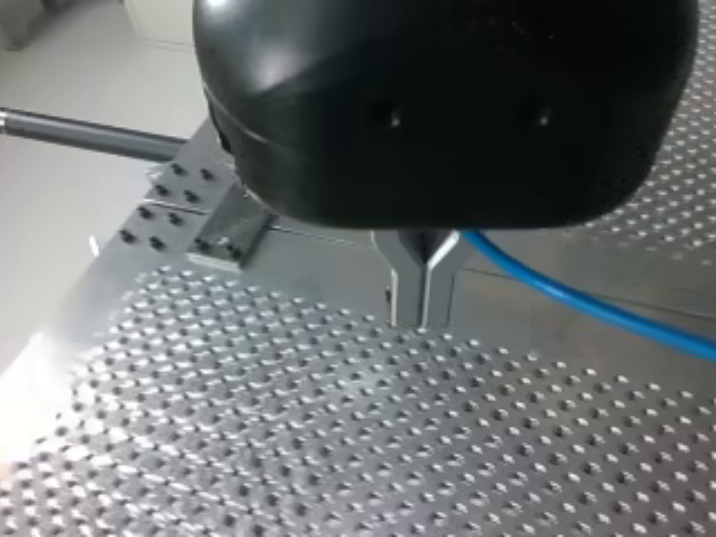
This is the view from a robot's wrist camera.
Give the depth of the point at (307,325) relative to the camera.
51.0 centimeters
Give the depth of the point at (336,278) relative to the camera.
53.7 centimeters
Give the depth of the point at (598,459) relative to the camera.
41.7 centimeters
Give the depth of the point at (88,43) relative to the camera.
217.7 centimeters
Give the depth of the point at (356,412) relative to the camera.
45.7 centimeters
Give the depth of the point at (68,479) relative to the camera.
44.4 centimeters
Tell me the distance between the camera and the point at (106,444).
45.9 centimeters
